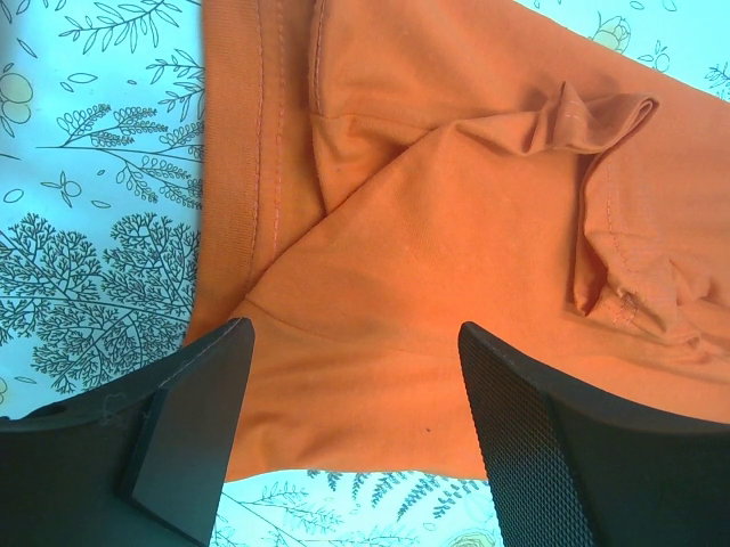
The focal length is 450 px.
Query: What's the camera's distance to the surface at (592, 234)? Answer in meters.
Result: 0.190
Query: Which one's nearer, the surface at (32, 202) or the surface at (475, 517)?
Result: surface at (32, 202)
Query: How far apart, point to point, are the surface at (359, 283) and the surface at (575, 468)? Answer in meters.
Result: 0.118
Query: camera to the surface at (176, 237) distance pls
Answer in meters.
Result: 0.177
Query: Looking at this photo, what's the depth of the surface at (460, 244)? Answer in meters.
Result: 0.183
